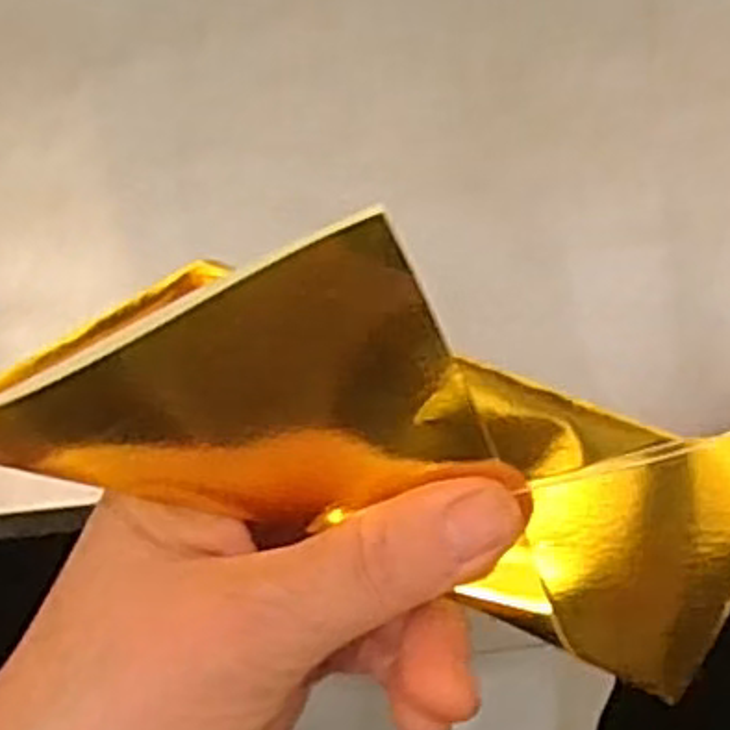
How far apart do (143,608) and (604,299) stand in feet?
0.496

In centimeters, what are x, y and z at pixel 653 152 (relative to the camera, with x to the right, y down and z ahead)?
(8.1, -5.9, 31.2)

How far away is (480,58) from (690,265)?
8.6 cm

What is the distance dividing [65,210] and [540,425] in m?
0.161

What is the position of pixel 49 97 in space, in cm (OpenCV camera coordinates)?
(-9.0, -7.5, 32.4)

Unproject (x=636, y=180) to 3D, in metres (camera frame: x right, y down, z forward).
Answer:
(0.075, -0.051, 0.310)

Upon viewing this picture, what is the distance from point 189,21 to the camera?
33.2 cm

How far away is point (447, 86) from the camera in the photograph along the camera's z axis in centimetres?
32.5

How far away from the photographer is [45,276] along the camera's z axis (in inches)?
12.07

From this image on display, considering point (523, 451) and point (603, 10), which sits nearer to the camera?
point (523, 451)

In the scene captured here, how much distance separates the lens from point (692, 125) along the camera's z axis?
0.314 meters

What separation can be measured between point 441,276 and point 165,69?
10.2 centimetres

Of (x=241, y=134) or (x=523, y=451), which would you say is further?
(x=241, y=134)

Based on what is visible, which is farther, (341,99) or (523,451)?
(341,99)

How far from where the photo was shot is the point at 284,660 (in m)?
0.214

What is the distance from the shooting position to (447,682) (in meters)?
0.213

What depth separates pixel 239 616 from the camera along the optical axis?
21.3 centimetres

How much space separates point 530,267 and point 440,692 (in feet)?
0.433

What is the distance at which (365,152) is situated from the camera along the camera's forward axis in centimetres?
32.1

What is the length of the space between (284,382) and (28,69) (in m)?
0.160

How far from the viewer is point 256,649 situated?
8.35 inches
